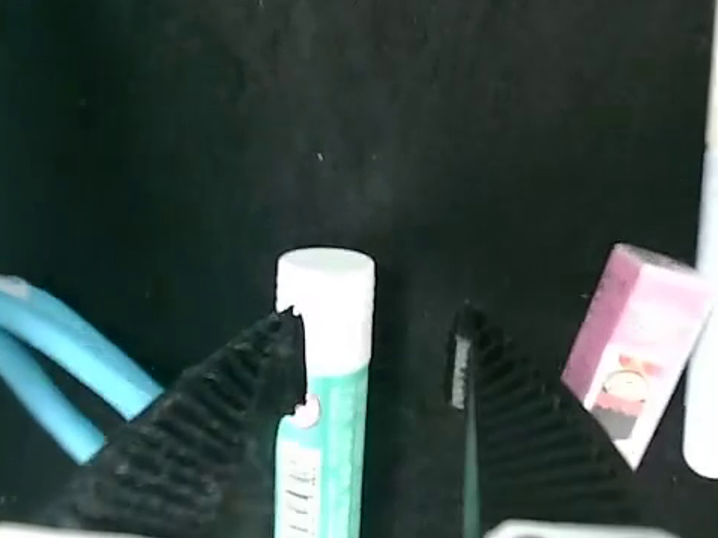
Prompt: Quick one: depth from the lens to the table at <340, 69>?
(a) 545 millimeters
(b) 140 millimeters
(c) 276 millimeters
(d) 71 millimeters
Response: (b)

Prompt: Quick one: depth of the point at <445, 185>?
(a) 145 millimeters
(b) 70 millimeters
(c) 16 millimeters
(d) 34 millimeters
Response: (a)

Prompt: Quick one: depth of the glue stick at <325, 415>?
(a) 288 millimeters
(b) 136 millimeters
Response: (b)

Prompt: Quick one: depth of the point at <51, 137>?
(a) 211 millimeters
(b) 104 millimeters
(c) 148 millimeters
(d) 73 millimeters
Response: (c)

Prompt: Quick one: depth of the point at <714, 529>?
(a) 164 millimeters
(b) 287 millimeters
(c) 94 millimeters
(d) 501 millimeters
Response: (a)

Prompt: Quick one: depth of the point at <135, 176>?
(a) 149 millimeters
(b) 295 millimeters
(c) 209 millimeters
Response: (a)

